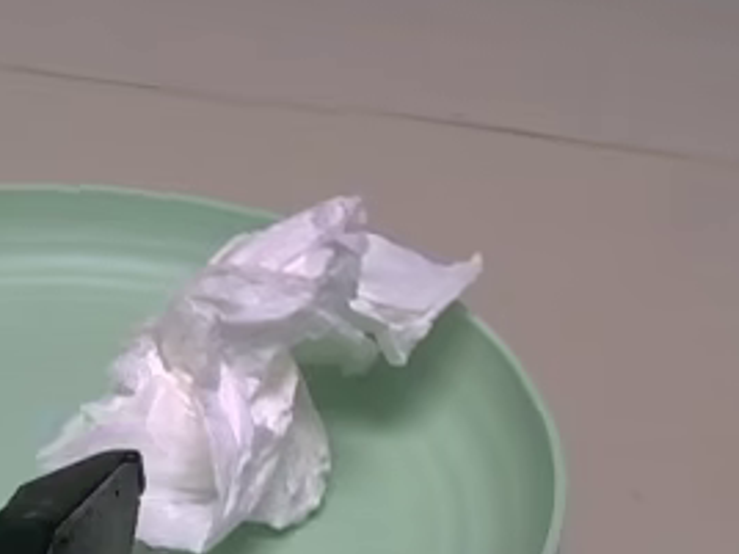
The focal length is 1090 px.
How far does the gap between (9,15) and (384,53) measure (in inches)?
7.63

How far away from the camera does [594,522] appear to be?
0.237m

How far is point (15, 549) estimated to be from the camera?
0.090 metres

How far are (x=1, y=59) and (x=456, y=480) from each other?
36.8cm

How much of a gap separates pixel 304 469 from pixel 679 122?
0.341m

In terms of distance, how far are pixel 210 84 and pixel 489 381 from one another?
30.0 centimetres

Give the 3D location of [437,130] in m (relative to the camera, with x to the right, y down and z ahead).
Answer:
(0.028, -0.060, 0.457)

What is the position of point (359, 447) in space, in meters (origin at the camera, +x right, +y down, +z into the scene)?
(-0.002, 0.036, 0.225)

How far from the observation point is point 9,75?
479 mm

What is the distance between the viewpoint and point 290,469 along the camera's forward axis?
20.5cm

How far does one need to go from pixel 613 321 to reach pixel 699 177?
13.9 centimetres

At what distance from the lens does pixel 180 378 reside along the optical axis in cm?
18.9

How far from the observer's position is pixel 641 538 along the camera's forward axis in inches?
9.18

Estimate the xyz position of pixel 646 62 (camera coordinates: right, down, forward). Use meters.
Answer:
(0.145, -0.112, 0.581)

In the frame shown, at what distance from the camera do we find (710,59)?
0.598m

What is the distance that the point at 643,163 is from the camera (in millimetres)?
444

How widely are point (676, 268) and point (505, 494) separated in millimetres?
178

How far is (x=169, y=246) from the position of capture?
0.285m
